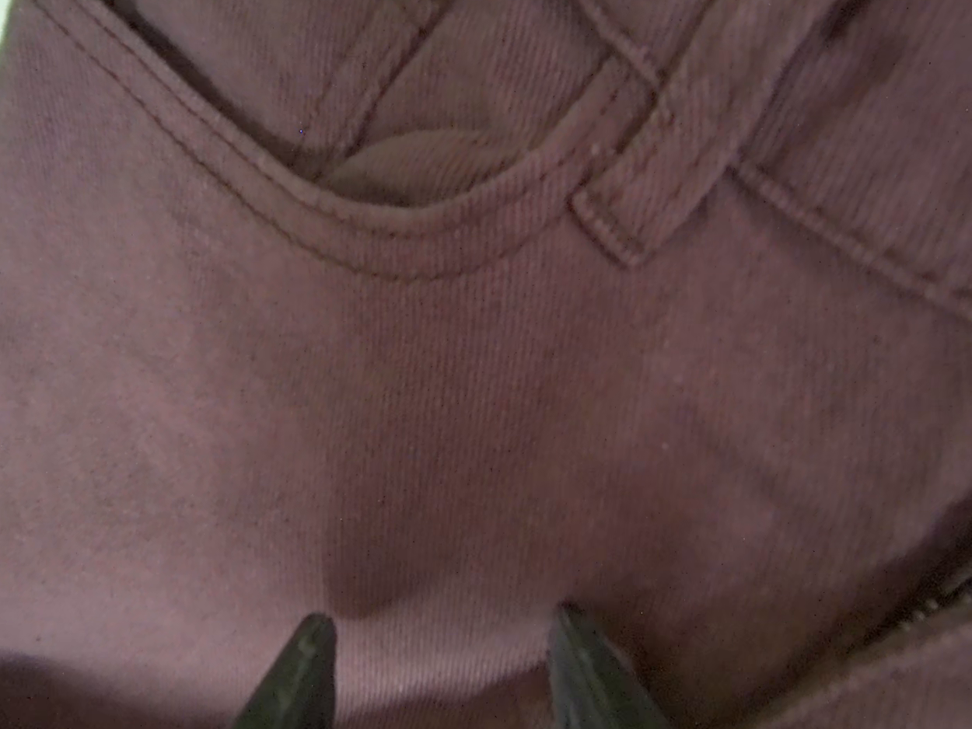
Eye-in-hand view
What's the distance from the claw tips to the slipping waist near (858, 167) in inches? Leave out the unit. 3.9
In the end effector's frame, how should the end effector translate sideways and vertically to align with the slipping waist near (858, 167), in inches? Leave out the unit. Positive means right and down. [2.4, -3.1]
